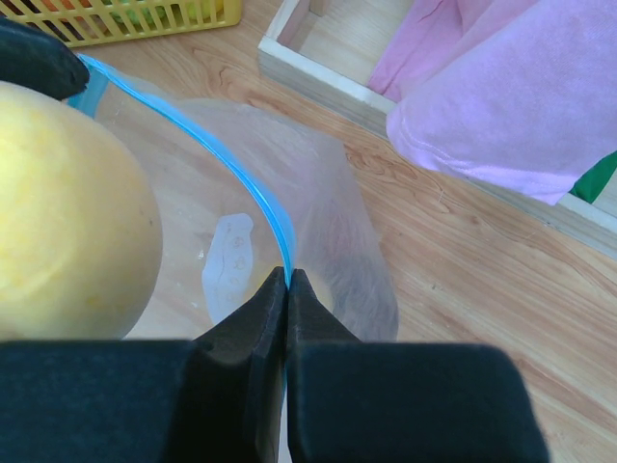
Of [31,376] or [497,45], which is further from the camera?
[497,45]

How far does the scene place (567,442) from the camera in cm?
39.3

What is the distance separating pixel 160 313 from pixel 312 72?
0.285 m

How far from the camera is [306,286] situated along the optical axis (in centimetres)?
12.0

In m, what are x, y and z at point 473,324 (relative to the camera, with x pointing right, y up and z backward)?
(0.181, -0.103, -0.402)

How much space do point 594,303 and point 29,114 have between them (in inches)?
20.42

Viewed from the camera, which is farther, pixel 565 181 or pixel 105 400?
pixel 565 181

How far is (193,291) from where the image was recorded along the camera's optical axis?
38.5 centimetres

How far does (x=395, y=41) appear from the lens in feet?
1.401

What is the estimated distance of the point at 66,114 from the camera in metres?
0.084

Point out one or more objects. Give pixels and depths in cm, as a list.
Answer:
- held fruit (67, 222): 7.5 cm

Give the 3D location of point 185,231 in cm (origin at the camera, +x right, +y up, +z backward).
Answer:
(-12.6, -0.3, -39.2)

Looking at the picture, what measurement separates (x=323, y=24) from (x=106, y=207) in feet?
1.374

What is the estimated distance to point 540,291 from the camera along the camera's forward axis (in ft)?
1.349

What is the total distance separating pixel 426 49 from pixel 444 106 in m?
0.286

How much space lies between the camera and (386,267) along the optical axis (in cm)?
40.1

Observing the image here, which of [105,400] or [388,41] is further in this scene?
[388,41]

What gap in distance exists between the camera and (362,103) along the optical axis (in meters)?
0.373
